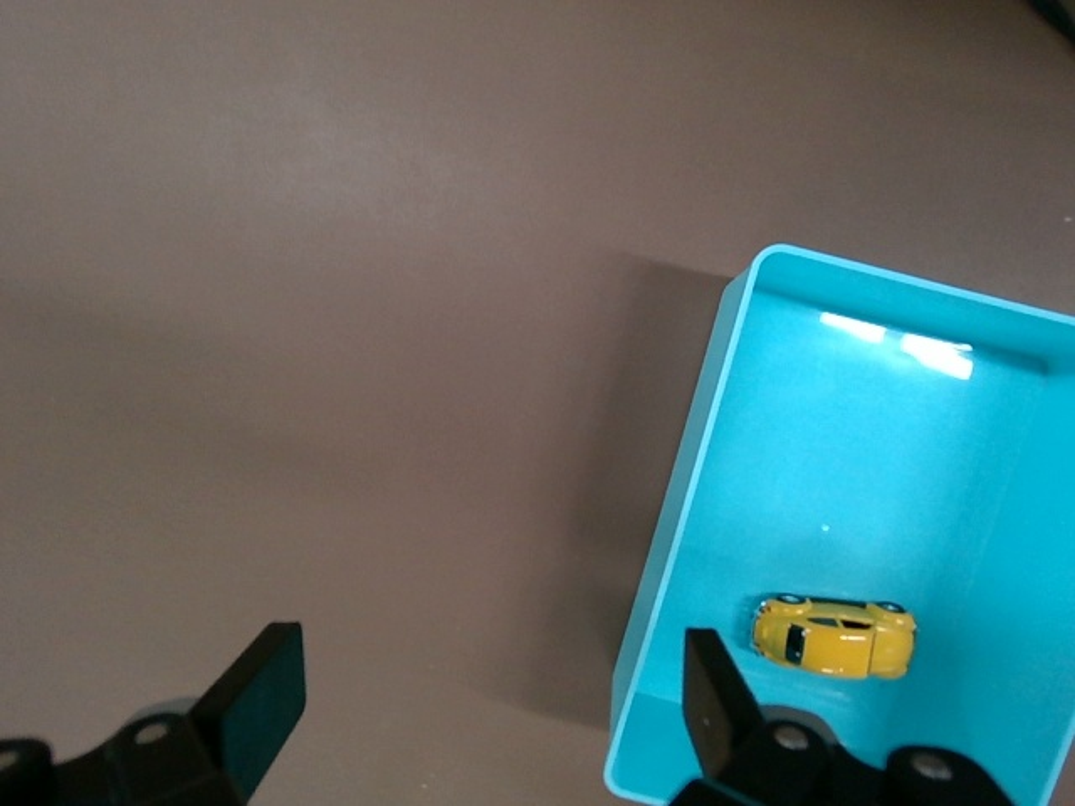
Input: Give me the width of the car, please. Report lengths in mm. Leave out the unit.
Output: 47
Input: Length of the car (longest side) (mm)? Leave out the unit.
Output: 102
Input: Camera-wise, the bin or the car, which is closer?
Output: bin
